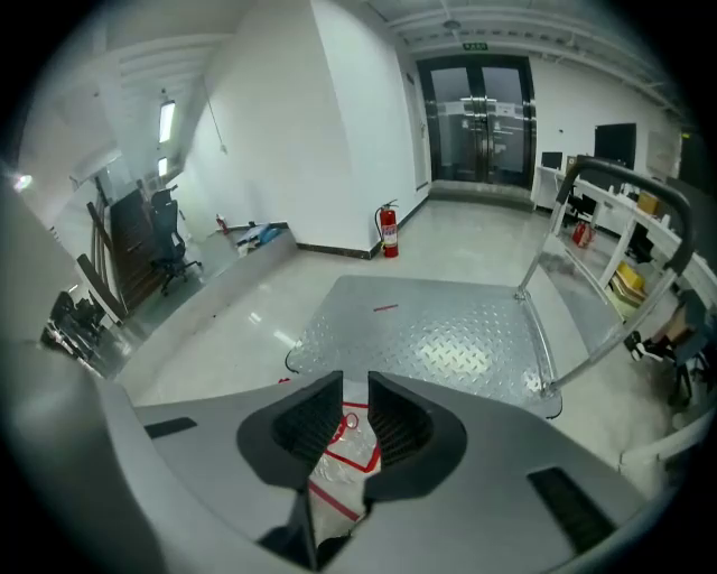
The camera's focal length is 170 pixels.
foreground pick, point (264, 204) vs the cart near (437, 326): the cart near (437, 326)
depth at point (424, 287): 84.0cm
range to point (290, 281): 146.8cm
